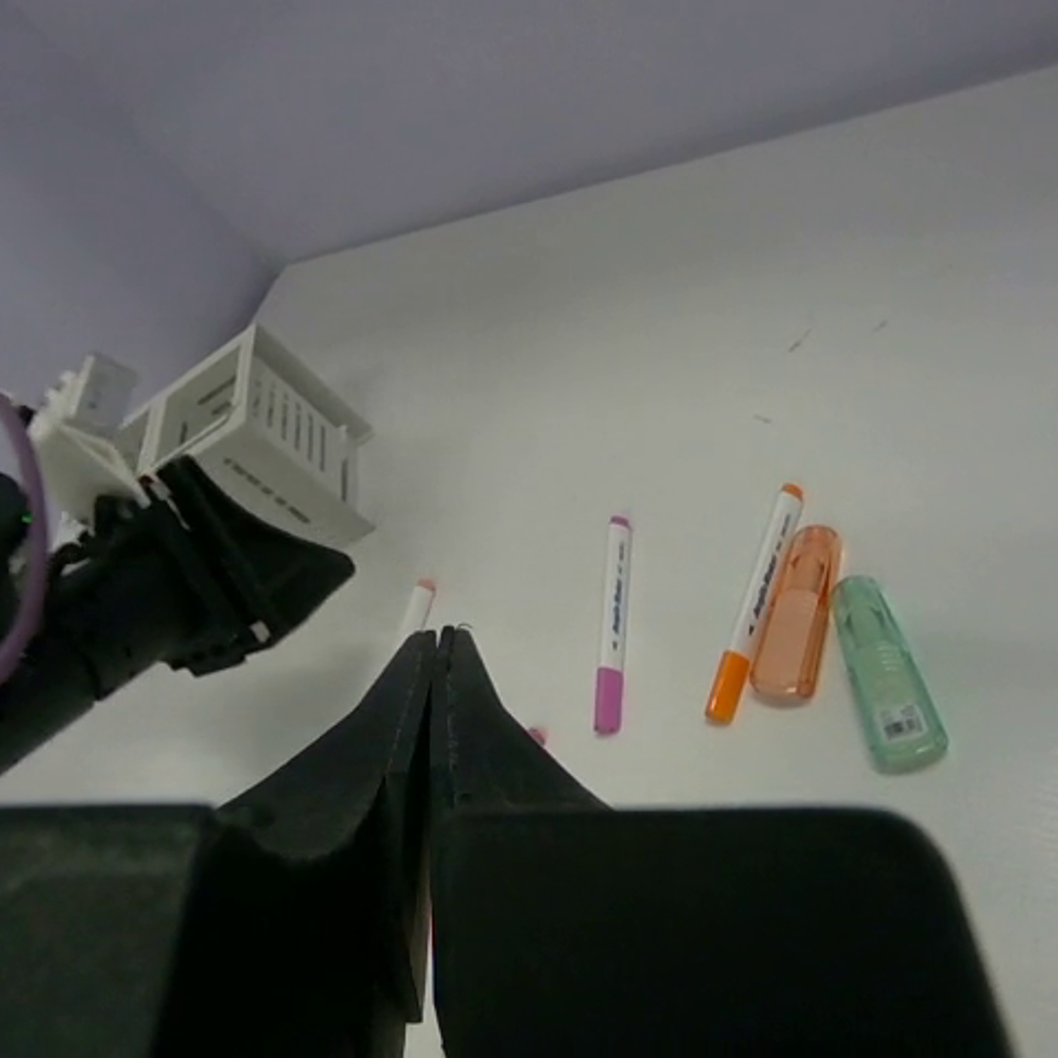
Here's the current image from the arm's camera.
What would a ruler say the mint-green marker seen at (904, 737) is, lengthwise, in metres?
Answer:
Approximately 0.083 metres.
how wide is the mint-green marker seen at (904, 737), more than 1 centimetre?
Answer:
yes
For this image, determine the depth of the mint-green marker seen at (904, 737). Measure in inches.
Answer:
12.6 inches or so.
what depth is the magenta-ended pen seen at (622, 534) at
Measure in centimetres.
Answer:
Estimated at 47.5 centimetres.
